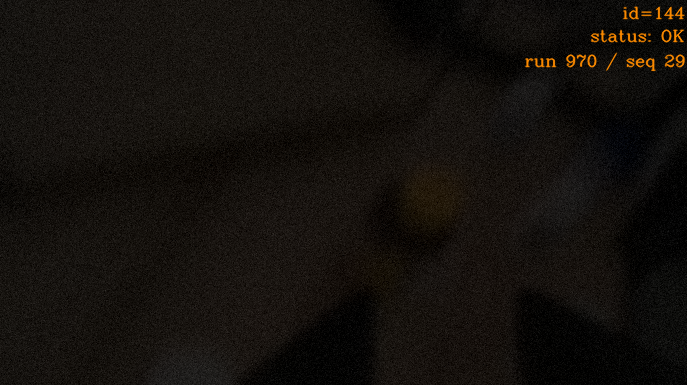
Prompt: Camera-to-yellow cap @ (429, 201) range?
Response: 16.5 inches.

